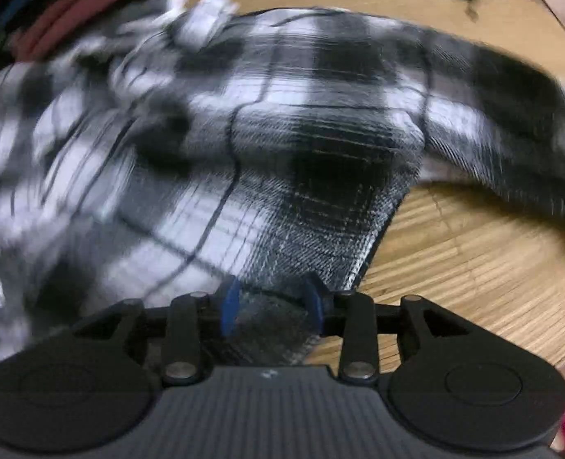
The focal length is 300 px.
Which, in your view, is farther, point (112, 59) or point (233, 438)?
point (112, 59)

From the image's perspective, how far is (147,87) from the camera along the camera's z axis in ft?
0.807

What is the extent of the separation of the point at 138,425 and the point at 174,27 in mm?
370

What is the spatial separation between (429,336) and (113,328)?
0.285 ft

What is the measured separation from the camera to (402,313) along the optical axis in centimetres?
8.9

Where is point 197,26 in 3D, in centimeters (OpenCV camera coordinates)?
(-9.3, -22.9, 28.0)

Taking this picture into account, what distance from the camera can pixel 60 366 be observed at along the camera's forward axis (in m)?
0.050

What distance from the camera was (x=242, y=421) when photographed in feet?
0.149

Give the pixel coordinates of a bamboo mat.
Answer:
[471, 263]

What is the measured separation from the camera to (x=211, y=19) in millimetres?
287

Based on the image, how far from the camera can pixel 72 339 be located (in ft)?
0.196

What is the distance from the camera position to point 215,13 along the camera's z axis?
0.956 feet

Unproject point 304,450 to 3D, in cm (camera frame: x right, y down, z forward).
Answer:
(0.4, 3.5, 3.9)

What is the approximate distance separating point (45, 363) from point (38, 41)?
515mm

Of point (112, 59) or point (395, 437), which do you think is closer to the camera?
point (395, 437)

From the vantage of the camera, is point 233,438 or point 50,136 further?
point 50,136

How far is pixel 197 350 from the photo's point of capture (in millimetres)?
66

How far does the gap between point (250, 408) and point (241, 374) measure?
0.011 meters

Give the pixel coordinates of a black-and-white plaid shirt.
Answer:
[224, 128]
